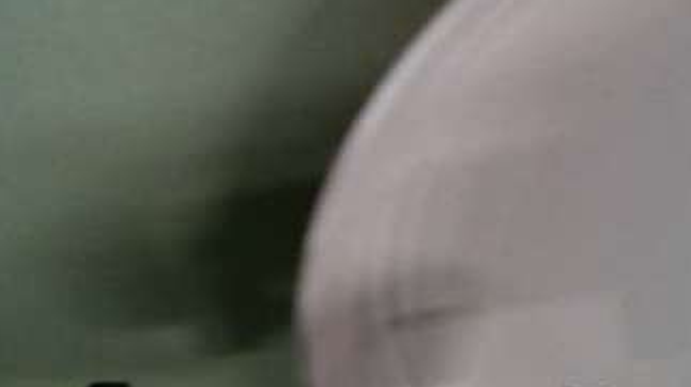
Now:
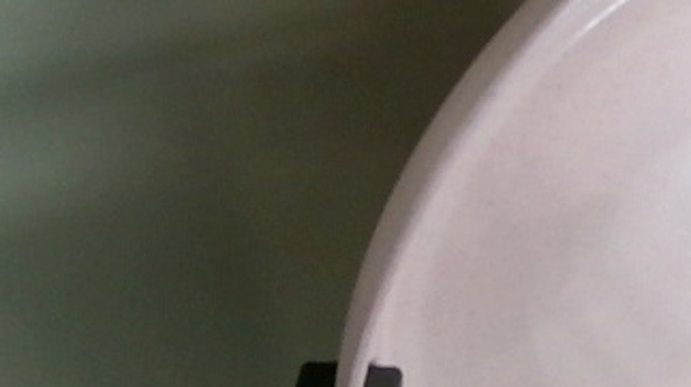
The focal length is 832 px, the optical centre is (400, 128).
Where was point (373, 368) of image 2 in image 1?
on the gripper
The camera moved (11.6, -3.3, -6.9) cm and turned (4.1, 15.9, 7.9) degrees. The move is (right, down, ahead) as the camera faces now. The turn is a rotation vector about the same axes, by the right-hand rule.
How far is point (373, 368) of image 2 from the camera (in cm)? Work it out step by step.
Same point in image 1: it moves with the camera, so can't triangulate
Depth: about 15.6 cm
